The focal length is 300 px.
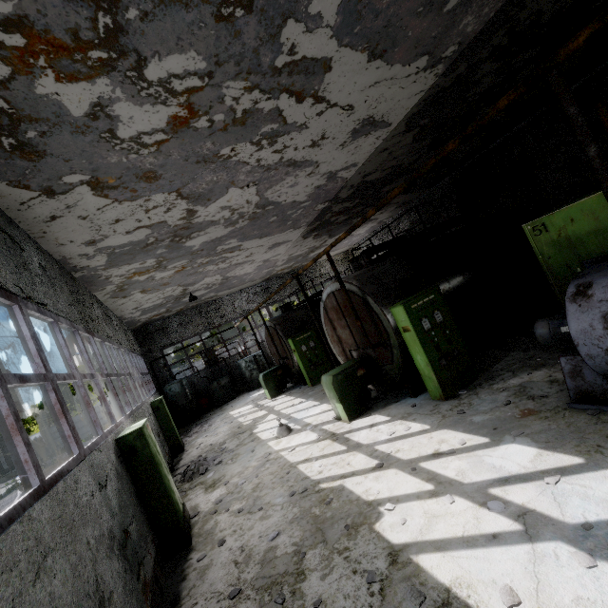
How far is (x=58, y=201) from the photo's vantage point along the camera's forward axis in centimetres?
557

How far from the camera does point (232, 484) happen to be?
770cm

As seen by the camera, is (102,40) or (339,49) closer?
(102,40)

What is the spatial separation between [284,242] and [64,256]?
31.1ft

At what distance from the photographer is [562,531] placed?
3156mm

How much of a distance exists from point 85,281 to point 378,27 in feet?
32.5

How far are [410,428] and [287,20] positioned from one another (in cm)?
740

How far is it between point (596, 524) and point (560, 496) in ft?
1.53

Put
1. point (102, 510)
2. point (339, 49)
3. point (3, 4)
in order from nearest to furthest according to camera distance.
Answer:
point (3, 4)
point (102, 510)
point (339, 49)

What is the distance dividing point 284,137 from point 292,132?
0.19 meters

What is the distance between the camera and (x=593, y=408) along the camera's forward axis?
4652 mm

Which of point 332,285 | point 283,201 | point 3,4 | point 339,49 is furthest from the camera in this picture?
point 283,201

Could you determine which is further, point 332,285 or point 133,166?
point 332,285

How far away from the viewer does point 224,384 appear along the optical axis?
20.3 m

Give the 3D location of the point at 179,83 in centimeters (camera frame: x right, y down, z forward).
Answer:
(-178, -315, 434)

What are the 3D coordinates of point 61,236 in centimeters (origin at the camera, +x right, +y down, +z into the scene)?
(-528, -148, 661)

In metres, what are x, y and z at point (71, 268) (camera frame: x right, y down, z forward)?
(-6.27, -0.96, 8.21)

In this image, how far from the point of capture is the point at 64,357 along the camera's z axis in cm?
549

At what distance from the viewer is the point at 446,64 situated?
6.73m

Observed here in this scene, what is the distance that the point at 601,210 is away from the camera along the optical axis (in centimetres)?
475

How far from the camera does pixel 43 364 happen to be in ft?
14.0

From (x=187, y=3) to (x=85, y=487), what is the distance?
19.4 feet

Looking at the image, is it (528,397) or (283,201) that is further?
(283,201)
